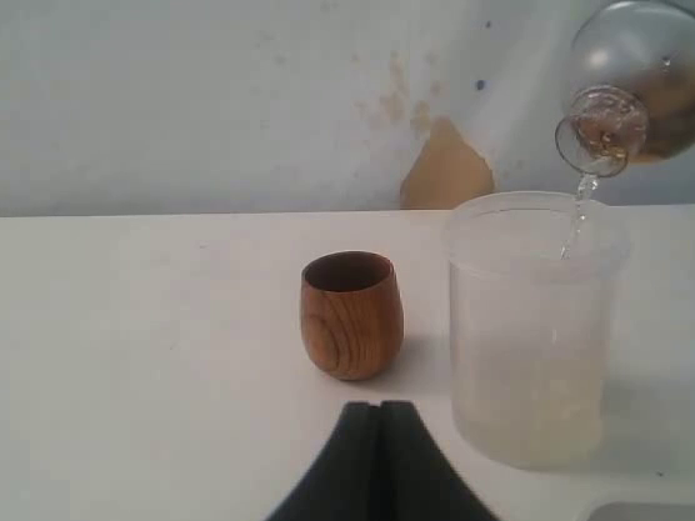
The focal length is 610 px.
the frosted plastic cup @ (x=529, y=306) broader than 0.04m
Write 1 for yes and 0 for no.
1
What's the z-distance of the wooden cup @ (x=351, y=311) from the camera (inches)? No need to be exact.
Maybe 16in.
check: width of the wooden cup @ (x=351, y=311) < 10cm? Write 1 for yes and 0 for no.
1
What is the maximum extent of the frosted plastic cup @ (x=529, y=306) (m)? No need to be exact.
0.16m or so.
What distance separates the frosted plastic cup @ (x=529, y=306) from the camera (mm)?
The depth is 312mm.
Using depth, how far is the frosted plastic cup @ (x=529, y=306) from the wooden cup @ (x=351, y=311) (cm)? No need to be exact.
roughly 13cm
